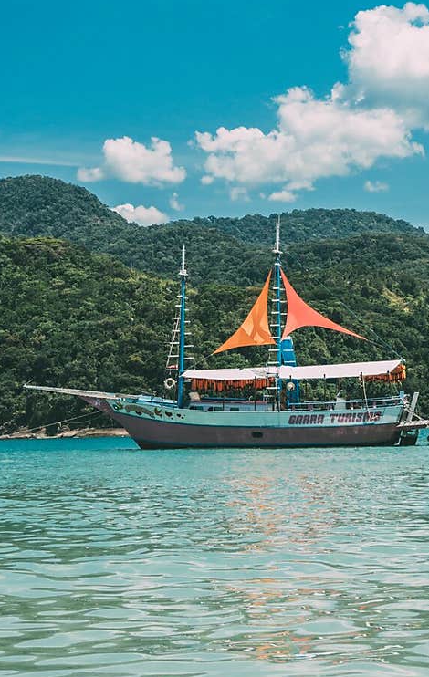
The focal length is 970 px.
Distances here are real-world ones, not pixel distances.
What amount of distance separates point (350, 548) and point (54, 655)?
6.72 m

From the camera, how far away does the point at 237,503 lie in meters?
22.9

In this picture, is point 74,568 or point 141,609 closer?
point 141,609

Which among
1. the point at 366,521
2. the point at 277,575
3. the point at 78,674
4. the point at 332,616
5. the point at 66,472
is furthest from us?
the point at 66,472

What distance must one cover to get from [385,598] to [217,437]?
51.5 metres

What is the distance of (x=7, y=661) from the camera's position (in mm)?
8092

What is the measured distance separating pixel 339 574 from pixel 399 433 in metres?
53.8

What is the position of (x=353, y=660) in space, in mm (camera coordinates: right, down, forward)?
(1088, 2502, 7757)

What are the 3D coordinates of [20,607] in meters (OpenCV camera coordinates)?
(-2.02, 2.80, 10.43)

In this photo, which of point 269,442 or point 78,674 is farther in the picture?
point 269,442

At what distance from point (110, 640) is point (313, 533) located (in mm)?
7918

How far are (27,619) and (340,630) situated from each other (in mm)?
3089

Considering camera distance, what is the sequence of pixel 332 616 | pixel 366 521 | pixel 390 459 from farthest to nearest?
1. pixel 390 459
2. pixel 366 521
3. pixel 332 616

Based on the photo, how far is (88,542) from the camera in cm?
1553

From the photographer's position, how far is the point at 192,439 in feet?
202

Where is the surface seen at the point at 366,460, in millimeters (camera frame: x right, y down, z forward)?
(7080, 5684, 45551)

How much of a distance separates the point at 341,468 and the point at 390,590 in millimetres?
28443

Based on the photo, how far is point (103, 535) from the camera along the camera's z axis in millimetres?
16482

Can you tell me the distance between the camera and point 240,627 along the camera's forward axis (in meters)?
9.09

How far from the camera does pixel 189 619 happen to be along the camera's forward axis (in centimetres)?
956

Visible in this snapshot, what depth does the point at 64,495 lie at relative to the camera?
25728 millimetres

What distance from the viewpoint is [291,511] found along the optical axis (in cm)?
2036

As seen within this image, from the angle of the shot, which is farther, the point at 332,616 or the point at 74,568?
the point at 74,568
